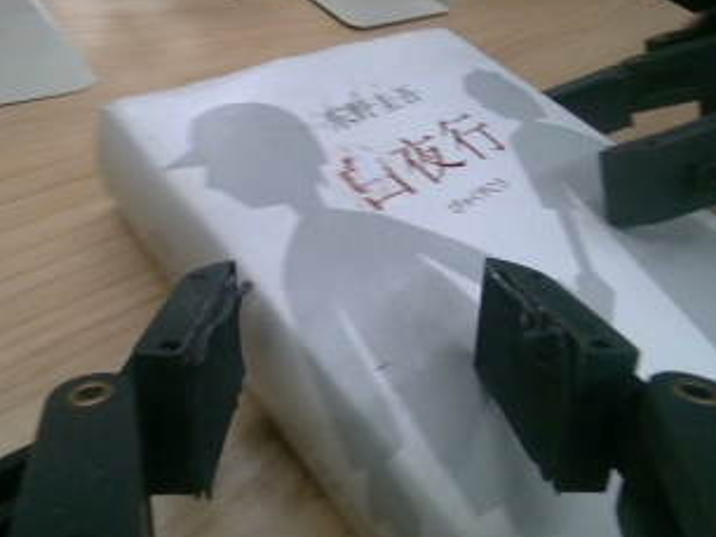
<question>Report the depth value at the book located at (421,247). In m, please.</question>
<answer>That's 0.129 metres.</answer>
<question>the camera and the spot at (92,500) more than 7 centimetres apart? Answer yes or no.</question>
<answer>no</answer>
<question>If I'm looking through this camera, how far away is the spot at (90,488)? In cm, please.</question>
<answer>4.8 centimetres, roughly.</answer>
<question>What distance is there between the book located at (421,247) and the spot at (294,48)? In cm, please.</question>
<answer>It comes to 16.9 centimetres.</answer>
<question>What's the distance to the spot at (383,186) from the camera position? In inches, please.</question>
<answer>About 5.5 inches from the camera.</answer>
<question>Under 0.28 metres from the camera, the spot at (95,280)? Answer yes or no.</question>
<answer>yes</answer>
